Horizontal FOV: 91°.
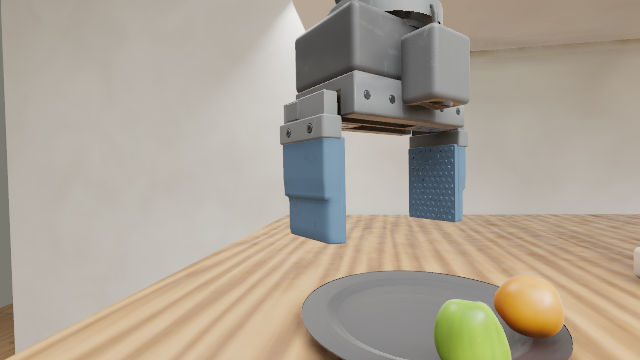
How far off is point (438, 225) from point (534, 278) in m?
0.83

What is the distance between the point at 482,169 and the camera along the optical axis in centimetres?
151.0

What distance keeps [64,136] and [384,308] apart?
218.4 centimetres

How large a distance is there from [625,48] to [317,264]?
5.660 ft

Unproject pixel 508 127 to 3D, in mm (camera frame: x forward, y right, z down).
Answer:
(1488, 889, -248)

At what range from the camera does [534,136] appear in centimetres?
147.1

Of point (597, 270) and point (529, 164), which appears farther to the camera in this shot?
point (529, 164)

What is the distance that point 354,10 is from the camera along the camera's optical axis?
5.75 inches

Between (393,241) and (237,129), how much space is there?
1123mm

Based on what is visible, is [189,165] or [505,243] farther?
[189,165]

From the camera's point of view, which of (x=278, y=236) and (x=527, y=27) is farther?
(x=527, y=27)

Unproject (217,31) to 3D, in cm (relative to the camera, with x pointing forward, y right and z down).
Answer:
(170.1, -55.3, -80.1)

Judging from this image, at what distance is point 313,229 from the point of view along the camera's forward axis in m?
0.16

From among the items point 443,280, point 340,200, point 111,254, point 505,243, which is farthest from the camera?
point 111,254

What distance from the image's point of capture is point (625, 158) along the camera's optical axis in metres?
1.42

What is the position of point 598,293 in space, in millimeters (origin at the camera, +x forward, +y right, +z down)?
(496, 438, 178)

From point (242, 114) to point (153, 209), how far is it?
2.444ft

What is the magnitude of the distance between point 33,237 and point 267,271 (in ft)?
6.80

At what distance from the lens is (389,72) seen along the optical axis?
0.522 ft

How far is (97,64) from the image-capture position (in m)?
1.82

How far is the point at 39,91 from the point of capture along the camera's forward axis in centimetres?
188.4

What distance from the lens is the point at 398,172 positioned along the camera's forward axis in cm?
157.1

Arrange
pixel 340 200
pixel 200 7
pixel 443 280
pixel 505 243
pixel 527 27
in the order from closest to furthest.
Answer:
pixel 340 200 → pixel 443 280 → pixel 505 243 → pixel 527 27 → pixel 200 7
